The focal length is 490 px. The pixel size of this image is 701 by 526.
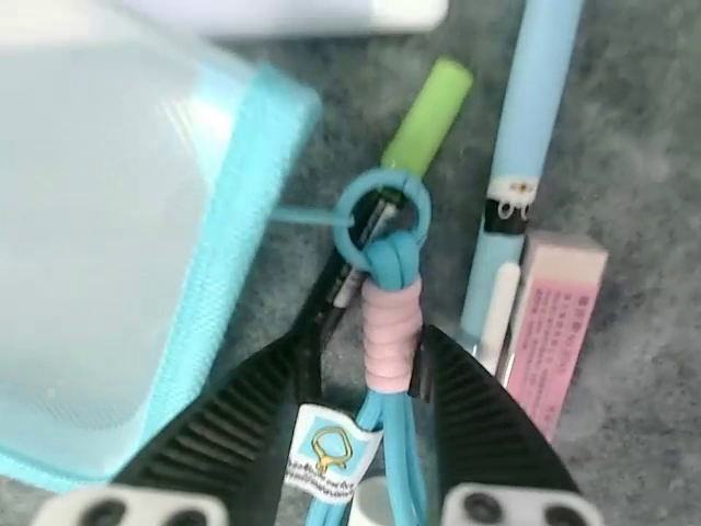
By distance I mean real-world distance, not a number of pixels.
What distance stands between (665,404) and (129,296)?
151mm

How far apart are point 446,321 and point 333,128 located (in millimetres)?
59

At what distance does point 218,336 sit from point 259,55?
0.07m

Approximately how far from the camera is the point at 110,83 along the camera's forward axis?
0.371 feet

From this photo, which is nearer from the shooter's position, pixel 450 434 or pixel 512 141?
pixel 450 434

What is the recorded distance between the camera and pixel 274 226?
0.13 meters

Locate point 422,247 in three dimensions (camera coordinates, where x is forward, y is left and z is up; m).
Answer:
(0.128, -0.016, 0.004)

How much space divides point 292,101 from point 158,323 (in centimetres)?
7.7

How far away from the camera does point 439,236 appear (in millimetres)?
127

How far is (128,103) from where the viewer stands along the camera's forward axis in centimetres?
11.4

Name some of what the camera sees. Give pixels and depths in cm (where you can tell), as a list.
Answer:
- pouch (122, 219): 12.5 cm
- green pen (427, 115): 11.4 cm
- light blue pen (526, 164): 11.4 cm
- pink sleeve (393, 330): 12.1 cm
- pink eraser (559, 330): 12.4 cm
- blue ring (382, 219)

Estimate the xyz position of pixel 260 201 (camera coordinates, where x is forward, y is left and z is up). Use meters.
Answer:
(0.096, 0.019, 0.012)

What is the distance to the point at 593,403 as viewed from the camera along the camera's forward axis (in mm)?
141

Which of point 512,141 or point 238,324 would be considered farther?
point 238,324

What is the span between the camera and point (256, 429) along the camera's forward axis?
0.311 feet

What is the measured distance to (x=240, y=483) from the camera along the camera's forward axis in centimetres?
8.2

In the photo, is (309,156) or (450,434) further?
(309,156)

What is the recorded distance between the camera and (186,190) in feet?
0.40
